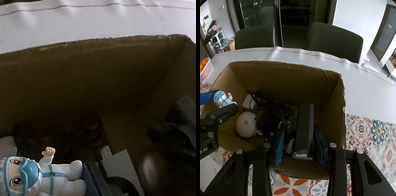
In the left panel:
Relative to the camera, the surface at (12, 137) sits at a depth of 218 millimeters.
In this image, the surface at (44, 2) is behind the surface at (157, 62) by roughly 211 millimeters.
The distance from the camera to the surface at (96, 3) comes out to 471 millimeters.
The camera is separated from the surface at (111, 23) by 441 millimeters.
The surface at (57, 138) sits 218 millimeters from the camera.
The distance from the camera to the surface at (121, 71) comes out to 210 millimeters.
